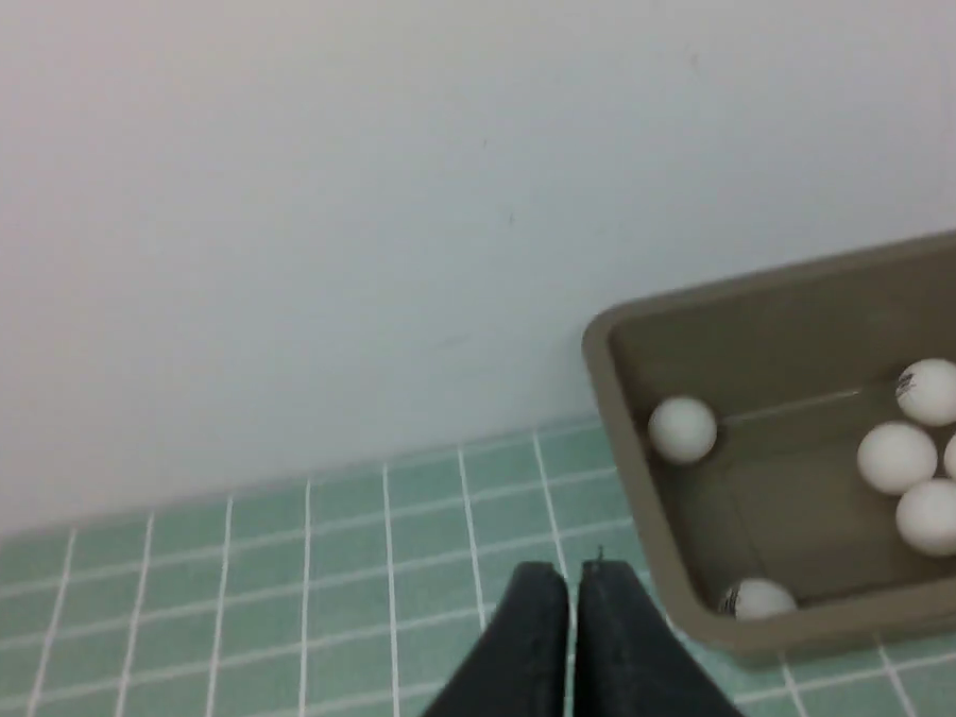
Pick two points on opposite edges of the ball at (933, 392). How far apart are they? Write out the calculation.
Real size ≈ 3.7 cm
Opposite edges: (933, 359), (933, 425)
Size in pixels = 425 − 359 = 66 px
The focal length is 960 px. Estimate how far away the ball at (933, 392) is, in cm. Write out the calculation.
Distance = focal length × real size ÷ size in pixels = 960 × 3.7 ÷ 66 = 53.8 cm
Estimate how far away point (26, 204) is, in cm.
40.7
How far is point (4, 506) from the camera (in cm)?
53.3
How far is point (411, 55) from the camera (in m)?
0.387
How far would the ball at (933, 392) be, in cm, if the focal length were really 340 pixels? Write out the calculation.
Distance = focal length × real size ÷ size in pixels = 340 × 3.7 ÷ 66 = 19.1 cm
